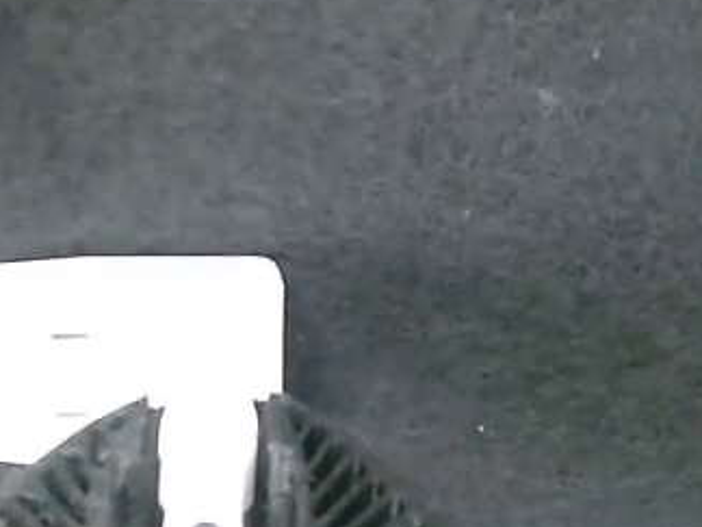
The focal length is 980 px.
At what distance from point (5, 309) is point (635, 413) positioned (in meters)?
0.102

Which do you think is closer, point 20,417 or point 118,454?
point 118,454

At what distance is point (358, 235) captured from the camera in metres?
0.157

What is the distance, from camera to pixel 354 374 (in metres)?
0.161

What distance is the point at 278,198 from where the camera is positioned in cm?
15.5

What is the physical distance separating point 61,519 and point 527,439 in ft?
0.285

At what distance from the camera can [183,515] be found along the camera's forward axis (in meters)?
0.116

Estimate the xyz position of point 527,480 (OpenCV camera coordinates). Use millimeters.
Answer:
(29, 36, 166)

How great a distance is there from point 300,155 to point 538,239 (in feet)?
0.131

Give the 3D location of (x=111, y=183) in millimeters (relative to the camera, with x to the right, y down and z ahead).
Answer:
(-38, -13, 153)

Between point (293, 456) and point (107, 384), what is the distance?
0.037 metres

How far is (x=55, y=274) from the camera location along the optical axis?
0.495ft

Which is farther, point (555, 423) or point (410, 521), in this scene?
point (555, 423)

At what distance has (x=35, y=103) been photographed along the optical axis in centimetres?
15.1

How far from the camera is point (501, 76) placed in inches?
6.04

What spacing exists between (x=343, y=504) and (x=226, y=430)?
21 millimetres

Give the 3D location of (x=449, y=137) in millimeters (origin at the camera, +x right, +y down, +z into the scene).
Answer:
(15, -19, 155)

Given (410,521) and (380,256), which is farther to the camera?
(380,256)

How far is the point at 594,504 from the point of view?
0.167m

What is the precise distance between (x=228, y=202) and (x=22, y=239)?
34 mm

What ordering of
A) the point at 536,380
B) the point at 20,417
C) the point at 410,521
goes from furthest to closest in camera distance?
the point at 536,380
the point at 20,417
the point at 410,521

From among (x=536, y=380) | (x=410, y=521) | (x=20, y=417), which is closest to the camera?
(x=410, y=521)

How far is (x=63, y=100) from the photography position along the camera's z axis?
0.151 m
